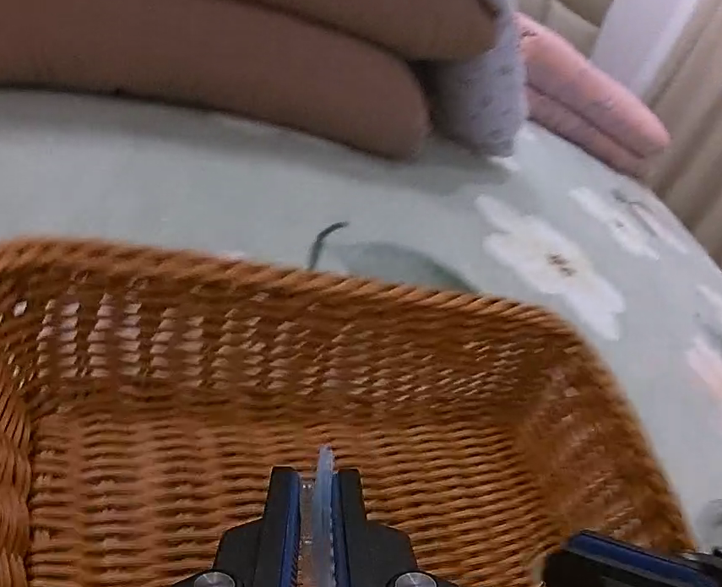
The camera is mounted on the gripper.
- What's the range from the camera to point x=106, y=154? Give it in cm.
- 32.8 cm
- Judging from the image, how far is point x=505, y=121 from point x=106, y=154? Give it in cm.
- 48.0 cm
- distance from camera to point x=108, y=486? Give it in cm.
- 15.5 cm
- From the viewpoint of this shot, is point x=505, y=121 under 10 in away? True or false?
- false
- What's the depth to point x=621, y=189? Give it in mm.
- 1130 mm
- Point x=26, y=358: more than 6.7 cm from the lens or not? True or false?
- true
